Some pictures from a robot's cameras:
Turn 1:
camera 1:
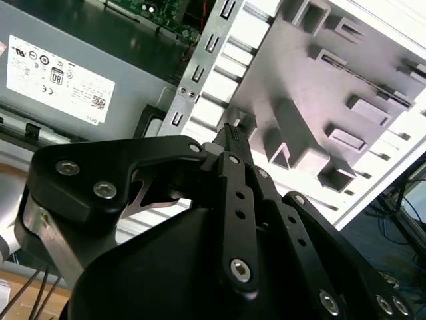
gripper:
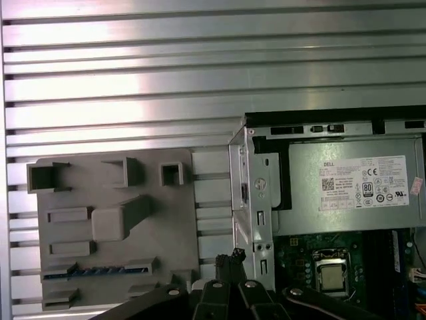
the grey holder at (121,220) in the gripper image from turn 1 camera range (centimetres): 22.9
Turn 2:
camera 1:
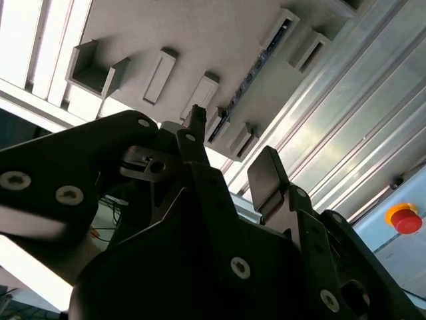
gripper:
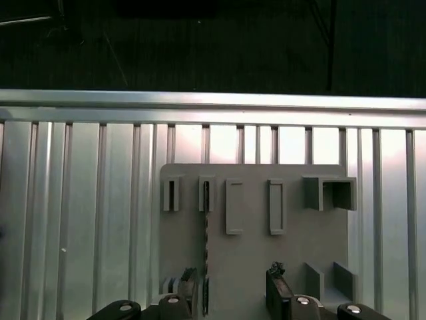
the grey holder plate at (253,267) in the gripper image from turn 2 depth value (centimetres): 28.9
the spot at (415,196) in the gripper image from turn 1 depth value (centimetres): 22.2
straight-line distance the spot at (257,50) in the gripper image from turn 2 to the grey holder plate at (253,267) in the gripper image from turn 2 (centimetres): 103.0
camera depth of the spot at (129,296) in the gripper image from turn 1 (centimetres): 34.4
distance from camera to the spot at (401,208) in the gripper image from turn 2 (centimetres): 30.0
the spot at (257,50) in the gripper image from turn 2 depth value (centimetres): 111.8
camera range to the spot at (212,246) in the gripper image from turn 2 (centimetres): 29.0
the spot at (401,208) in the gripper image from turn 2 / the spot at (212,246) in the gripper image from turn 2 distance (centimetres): 22.1
